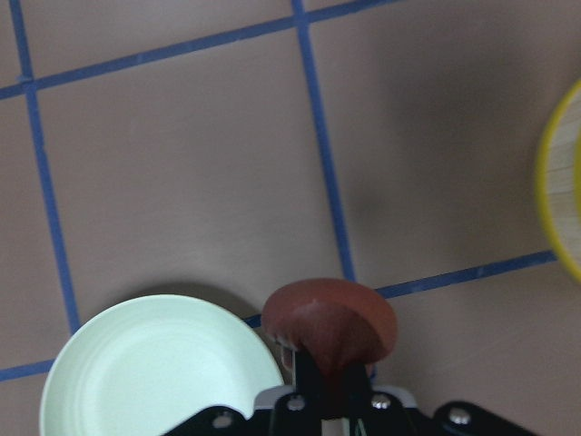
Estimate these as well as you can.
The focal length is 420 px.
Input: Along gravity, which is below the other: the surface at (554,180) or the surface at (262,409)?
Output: the surface at (554,180)
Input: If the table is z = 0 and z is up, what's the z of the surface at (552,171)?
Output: 24 millimeters
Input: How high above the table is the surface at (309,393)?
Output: 249 millimeters
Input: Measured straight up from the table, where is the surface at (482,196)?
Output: 0 millimeters
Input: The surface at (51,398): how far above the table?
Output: 27 millimeters
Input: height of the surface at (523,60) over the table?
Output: 0 millimeters
